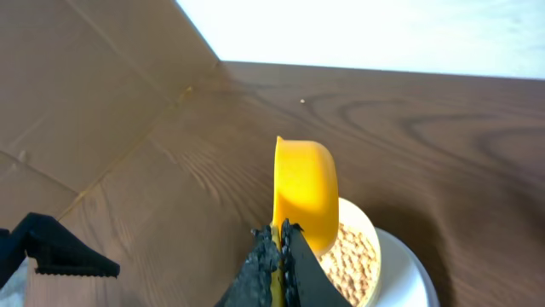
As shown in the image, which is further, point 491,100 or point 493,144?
point 491,100

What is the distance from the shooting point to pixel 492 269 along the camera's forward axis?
0.782ft

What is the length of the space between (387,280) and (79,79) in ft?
2.726

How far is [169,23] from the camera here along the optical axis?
0.812m

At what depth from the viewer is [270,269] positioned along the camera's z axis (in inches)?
2.84

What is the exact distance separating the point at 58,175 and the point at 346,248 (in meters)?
0.824

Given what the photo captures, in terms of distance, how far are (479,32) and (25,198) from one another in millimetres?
1024

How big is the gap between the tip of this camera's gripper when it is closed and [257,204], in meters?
0.340

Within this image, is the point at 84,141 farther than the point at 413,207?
Yes

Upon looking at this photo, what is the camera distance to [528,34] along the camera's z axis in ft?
0.980

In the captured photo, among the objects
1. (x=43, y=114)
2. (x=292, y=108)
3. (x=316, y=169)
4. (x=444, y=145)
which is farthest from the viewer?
(x=43, y=114)

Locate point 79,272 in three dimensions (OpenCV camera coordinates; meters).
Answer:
(-0.174, 0.111, 0.251)

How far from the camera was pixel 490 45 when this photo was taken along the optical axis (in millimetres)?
332

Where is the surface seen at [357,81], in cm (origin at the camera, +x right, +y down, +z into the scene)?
(15.7, -12.7, 49.6)

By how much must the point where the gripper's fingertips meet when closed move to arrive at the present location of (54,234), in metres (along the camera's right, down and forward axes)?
(-0.182, 0.036, 0.137)

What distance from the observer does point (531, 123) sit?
0.298 m

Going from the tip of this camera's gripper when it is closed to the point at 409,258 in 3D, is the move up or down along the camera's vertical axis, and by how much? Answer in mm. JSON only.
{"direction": "down", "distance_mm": 60}

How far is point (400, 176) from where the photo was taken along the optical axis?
1.109 ft

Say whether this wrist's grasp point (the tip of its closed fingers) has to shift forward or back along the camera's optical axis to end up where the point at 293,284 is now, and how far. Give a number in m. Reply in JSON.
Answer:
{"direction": "back", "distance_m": 0.031}

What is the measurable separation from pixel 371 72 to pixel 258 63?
36.1 cm

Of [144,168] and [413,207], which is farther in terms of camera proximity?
[144,168]

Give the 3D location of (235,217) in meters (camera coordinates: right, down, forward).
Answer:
(-0.054, 0.104, 0.437)

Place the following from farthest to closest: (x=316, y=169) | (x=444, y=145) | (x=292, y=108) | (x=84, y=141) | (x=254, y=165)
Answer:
(x=84, y=141)
(x=292, y=108)
(x=254, y=165)
(x=444, y=145)
(x=316, y=169)

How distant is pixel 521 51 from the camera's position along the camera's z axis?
1.035 ft

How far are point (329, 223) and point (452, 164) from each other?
0.882 feet

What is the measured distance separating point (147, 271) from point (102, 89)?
54.1 centimetres

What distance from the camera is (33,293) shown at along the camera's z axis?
60.5 cm
